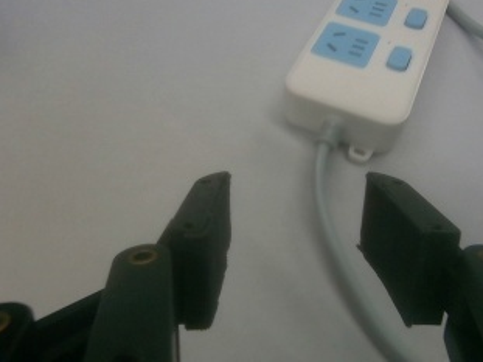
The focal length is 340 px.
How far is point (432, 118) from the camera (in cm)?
21.2
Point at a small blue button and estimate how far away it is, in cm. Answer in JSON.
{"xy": [401, 55], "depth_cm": 19.9}
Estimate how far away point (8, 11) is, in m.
0.277
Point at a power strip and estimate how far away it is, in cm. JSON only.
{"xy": [354, 76], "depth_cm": 19.1}
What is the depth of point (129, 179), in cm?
19.2
